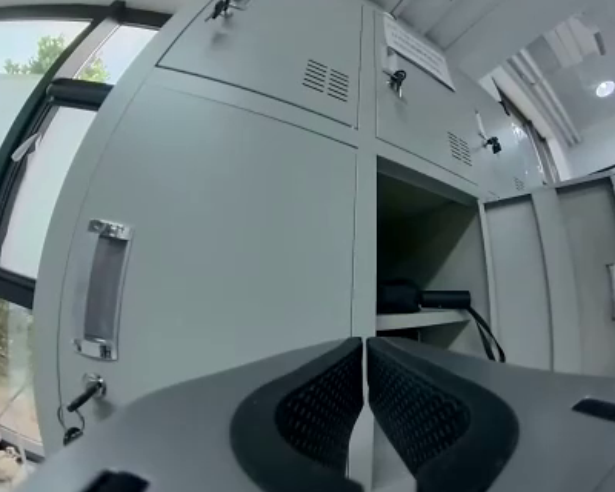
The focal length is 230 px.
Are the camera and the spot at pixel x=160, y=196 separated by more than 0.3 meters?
no
